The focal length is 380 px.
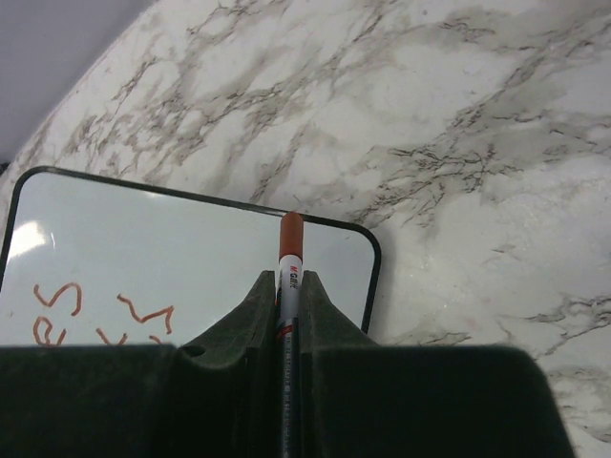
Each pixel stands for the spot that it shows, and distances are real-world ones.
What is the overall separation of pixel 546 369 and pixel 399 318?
0.336 ft

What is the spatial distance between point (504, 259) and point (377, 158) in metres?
0.12

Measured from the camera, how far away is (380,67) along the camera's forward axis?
1.037 feet

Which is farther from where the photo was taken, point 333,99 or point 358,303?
point 333,99

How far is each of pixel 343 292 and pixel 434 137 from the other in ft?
0.46

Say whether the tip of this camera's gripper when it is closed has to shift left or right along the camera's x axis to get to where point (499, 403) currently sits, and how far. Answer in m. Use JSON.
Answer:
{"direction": "right", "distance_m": 0.023}

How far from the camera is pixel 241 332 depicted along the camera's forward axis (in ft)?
0.28

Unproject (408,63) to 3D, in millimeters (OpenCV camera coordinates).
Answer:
(82, -137, 304)

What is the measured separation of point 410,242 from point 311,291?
198 millimetres

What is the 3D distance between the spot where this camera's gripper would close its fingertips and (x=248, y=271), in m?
0.15

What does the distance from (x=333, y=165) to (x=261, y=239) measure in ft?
0.32

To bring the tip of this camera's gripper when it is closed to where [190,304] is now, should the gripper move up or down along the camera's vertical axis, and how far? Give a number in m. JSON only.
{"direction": "down", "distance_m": 0.038}

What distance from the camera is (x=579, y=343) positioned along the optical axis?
23.6cm

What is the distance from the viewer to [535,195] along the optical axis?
25.3 centimetres

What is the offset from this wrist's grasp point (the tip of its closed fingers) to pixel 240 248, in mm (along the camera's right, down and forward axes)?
(-47, -6, 145)

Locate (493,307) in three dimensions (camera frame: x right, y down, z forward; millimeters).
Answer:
(131, 54, 263)

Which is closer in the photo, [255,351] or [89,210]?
[255,351]

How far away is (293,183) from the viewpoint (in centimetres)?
35.7

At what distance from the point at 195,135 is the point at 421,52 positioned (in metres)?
0.26

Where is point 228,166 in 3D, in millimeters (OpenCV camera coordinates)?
(-85, -69, 402)

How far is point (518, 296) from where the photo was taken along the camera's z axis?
25.5 cm

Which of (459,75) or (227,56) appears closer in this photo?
(459,75)

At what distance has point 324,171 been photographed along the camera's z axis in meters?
0.34

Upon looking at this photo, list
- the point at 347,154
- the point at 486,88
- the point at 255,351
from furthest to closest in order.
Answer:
the point at 347,154, the point at 486,88, the point at 255,351

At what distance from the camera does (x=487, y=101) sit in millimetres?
271

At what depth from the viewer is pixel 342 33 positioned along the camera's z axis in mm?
337

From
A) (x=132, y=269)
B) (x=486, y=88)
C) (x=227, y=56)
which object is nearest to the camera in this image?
(x=486, y=88)
